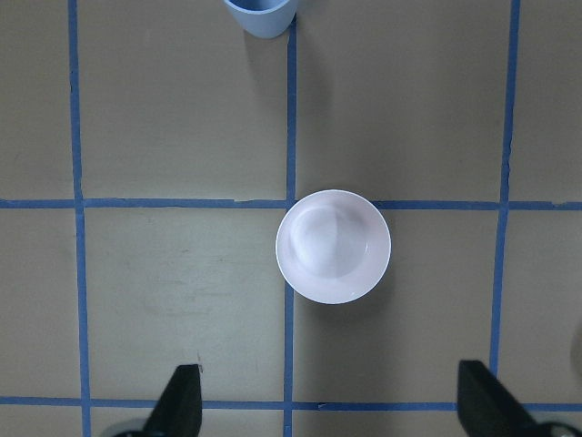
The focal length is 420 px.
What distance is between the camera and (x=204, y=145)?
0.469 meters

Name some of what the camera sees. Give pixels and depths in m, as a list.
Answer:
- pale pink bowl (333, 246): 0.475 m

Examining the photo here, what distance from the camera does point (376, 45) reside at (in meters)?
0.458

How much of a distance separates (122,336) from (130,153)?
21.1cm

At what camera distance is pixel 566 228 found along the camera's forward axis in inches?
18.74

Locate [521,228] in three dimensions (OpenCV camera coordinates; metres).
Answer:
(0.258, 0.010, 0.476)

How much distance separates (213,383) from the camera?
0.495m

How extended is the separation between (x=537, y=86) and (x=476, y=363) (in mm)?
429

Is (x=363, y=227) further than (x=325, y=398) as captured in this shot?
No

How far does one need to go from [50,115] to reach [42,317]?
231 mm

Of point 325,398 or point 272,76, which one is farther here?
point 325,398

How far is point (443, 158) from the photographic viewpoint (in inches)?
18.47

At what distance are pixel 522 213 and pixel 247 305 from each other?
1.077ft

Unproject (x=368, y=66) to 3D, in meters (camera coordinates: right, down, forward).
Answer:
(0.082, -0.168, 0.460)

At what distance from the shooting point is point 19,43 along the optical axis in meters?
0.459

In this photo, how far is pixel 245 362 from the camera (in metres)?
0.493

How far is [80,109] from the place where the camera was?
466mm
